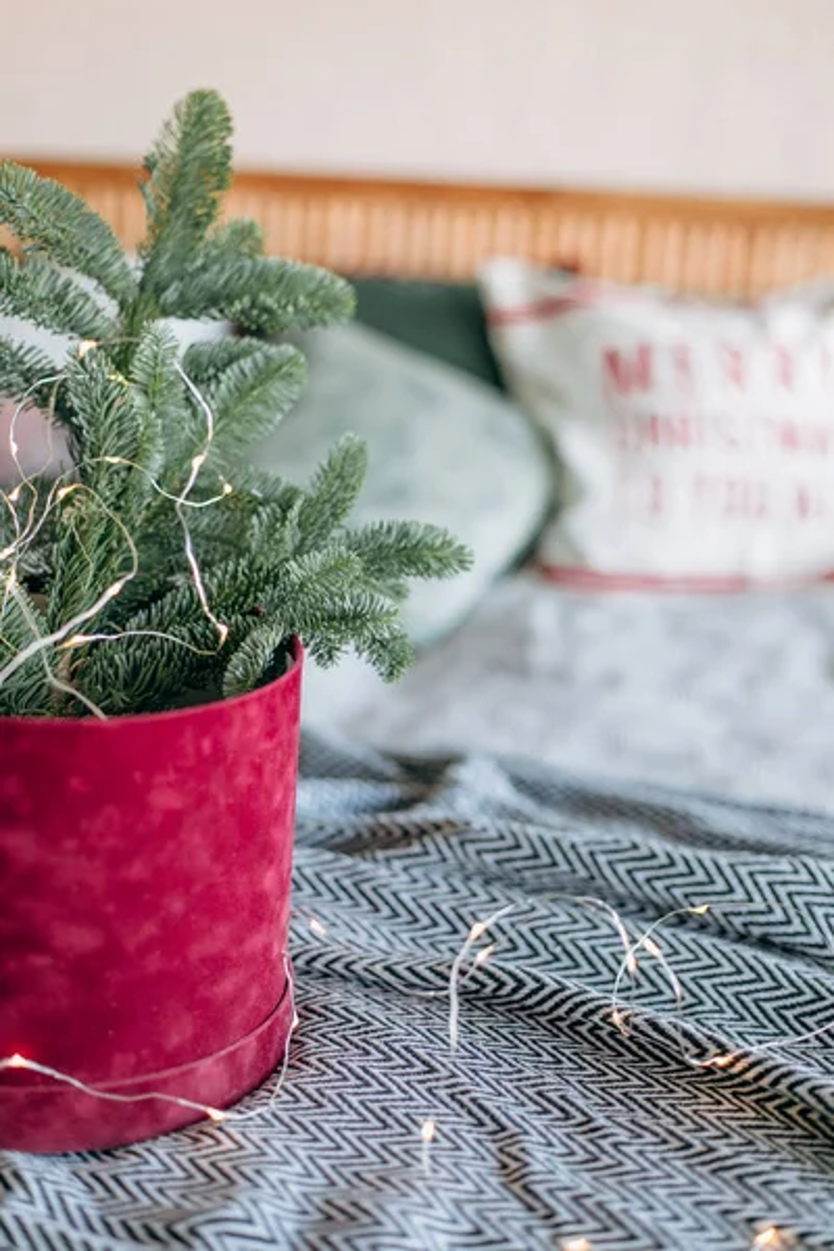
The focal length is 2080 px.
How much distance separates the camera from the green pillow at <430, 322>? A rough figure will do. 9 feet.
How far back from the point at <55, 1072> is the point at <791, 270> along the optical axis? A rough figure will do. 6 feet.
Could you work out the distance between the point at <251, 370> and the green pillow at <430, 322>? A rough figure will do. 4 feet.
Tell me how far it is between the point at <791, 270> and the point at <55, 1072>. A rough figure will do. 7 feet.
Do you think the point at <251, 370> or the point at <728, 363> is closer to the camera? The point at <251, 370>.
